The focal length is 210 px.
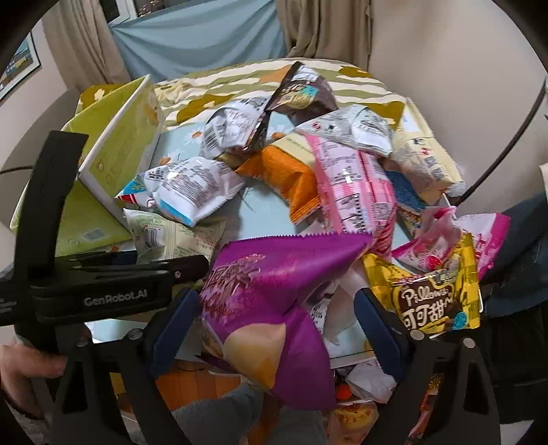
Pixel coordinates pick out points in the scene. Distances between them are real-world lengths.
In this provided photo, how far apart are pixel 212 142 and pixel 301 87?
131 mm

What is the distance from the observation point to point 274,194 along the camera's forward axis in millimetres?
249

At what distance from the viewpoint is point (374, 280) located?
0.511 feet

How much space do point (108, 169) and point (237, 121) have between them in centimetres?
16.0

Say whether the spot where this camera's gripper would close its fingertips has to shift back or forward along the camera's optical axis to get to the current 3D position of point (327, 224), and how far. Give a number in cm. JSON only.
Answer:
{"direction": "forward", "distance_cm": 3.4}

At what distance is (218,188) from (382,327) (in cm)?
18.0

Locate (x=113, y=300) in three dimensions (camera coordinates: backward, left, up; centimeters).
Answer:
(-7.8, 8.0, -3.3)

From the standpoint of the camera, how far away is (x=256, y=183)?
259mm

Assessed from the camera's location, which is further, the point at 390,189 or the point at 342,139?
the point at 342,139

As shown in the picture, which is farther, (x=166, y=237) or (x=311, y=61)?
(x=311, y=61)

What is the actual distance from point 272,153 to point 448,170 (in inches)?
6.64

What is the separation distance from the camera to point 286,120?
327mm

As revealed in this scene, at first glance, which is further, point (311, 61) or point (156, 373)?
point (311, 61)

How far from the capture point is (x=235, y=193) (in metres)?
0.23

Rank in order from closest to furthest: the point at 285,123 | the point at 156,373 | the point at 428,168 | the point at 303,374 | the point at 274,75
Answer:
the point at 156,373, the point at 303,374, the point at 428,168, the point at 285,123, the point at 274,75

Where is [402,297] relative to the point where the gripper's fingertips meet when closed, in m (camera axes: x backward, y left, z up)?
(-0.001, -0.094, -0.011)

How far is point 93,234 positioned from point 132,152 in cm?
12.6

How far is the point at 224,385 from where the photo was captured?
0.72 metres

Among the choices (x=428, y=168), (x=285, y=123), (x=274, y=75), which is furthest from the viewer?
(x=274, y=75)

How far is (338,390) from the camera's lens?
61.7 centimetres

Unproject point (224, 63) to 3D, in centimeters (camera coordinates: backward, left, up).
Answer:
(-114.0, 36.7, 125.3)

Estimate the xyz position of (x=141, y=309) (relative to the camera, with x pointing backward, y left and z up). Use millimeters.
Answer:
(-93, 73, -42)

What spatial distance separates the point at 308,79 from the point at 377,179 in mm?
174

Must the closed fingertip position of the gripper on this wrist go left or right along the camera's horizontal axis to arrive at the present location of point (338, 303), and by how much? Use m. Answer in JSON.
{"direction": "right", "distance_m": 0.057}

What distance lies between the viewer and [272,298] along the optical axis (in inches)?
4.13

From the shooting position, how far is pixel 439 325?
11.3cm

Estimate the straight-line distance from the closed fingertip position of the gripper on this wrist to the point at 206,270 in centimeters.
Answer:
6.1
